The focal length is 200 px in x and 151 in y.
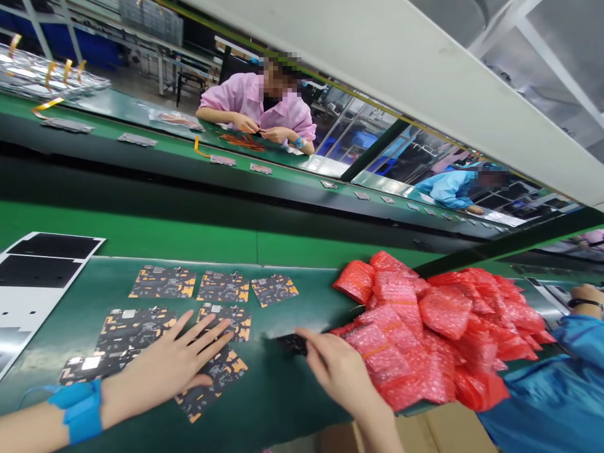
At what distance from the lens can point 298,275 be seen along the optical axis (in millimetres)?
486

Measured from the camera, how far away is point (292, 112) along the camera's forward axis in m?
1.00

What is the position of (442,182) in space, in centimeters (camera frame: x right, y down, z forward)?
(110.6, -46.2, 168.0)

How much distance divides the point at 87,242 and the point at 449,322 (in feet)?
2.39

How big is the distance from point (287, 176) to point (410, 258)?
640 millimetres

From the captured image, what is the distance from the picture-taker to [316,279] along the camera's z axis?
505 mm

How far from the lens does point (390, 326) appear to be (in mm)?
408

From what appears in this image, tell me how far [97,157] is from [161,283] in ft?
1.59

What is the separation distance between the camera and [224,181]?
634 mm

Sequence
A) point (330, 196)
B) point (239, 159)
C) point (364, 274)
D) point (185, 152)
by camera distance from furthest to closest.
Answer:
point (330, 196) > point (239, 159) > point (185, 152) > point (364, 274)

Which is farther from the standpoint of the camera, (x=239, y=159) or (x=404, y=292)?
(x=239, y=159)

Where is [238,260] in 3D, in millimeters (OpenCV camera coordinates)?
(-148, 104, 451)

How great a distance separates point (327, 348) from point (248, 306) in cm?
17.6

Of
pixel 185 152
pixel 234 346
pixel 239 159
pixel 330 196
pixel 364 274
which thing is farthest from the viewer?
pixel 330 196

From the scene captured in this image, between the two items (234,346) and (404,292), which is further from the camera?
(404,292)

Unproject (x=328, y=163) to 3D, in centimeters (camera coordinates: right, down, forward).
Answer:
(37.3, -121.7, 295.1)

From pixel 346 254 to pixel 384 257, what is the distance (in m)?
0.11

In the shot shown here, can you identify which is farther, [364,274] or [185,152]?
[185,152]

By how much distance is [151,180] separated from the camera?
498 mm

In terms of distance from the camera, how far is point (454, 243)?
3.593 ft

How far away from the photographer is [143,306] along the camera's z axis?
1.003ft

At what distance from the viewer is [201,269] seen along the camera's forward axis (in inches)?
15.40

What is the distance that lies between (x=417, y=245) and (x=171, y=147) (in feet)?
3.57
